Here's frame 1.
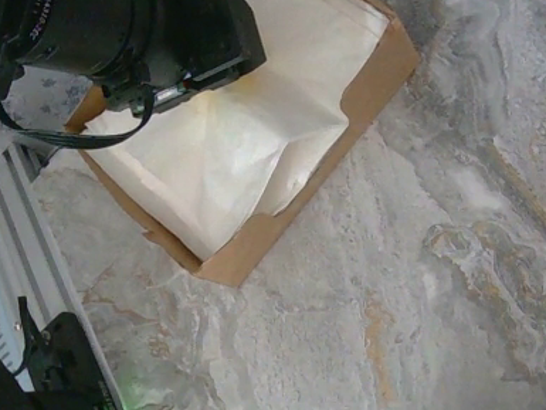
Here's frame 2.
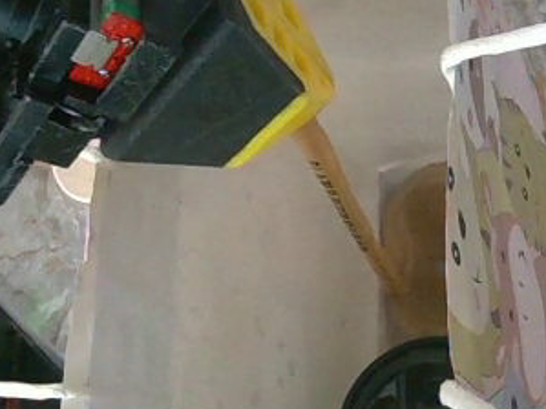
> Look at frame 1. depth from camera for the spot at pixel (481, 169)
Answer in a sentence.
From where the picture was taken, the spot at pixel (481, 169) is about 35.3 cm away.
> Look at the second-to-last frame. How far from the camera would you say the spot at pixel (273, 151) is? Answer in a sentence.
Seen from the camera, the spot at pixel (273, 151) lies at a depth of 39.1 cm.
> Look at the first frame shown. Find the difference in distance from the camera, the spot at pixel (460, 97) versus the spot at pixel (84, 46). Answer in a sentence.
Seen from the camera, the spot at pixel (460, 97) lies further off than the spot at pixel (84, 46) by about 12.5 cm.
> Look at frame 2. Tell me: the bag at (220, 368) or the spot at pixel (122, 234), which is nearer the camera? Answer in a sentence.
Between the bag at (220, 368) and the spot at pixel (122, 234), the one more in the foreground is the spot at pixel (122, 234).
